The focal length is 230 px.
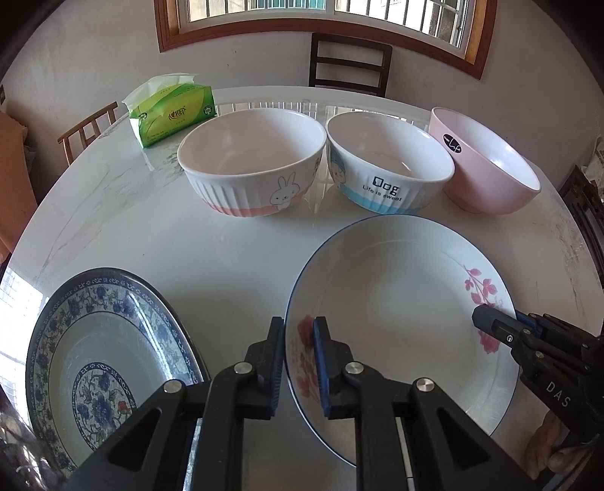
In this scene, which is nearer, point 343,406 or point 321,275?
point 343,406

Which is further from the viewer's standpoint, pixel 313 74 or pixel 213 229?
pixel 313 74

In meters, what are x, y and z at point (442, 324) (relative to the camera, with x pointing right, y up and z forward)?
(0.101, -0.044, 0.135)

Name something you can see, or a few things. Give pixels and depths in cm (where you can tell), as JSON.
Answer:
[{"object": "rabbit bowl", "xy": [253, 166], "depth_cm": 20.1}, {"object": "round table", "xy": [150, 234], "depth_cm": 17.4}, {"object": "green tissue pack", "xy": [171, 110], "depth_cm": 24.3}, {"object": "blue-patterned plate", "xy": [105, 355]}, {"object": "pink bowl", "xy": [486, 162]}]

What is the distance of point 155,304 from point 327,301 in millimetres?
103

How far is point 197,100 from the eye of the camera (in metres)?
0.26

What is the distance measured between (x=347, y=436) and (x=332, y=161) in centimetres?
18.0

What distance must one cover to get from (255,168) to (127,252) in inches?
5.53

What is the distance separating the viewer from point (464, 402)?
0.10m

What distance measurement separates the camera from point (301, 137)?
6.94 inches

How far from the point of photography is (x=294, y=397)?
0.09 meters

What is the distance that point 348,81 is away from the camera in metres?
0.76

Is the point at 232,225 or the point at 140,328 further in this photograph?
the point at 232,225

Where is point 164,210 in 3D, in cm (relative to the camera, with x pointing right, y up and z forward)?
(-12.6, 4.8, 19.0)

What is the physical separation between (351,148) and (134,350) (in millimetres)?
235

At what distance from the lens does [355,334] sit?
0.13m

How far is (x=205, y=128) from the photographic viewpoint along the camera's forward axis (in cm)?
16.4

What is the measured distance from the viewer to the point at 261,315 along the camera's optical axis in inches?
5.59
